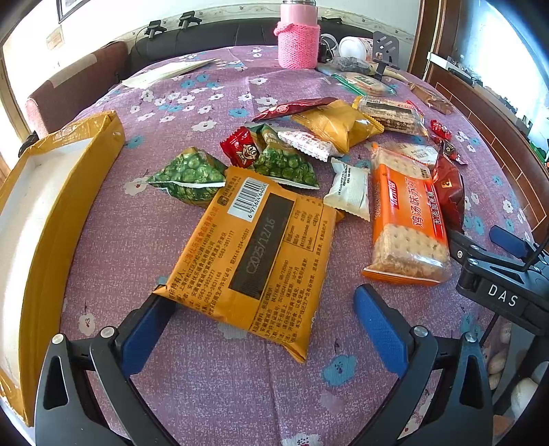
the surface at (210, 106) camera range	22.9 cm.
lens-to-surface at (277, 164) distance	14.1 cm.
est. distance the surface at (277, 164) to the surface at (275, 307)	9.4 cm.
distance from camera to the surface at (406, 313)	10.1 cm.
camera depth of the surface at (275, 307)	8.9 cm.
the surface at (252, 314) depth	8.6 cm.
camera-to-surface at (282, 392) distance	8.2 cm.
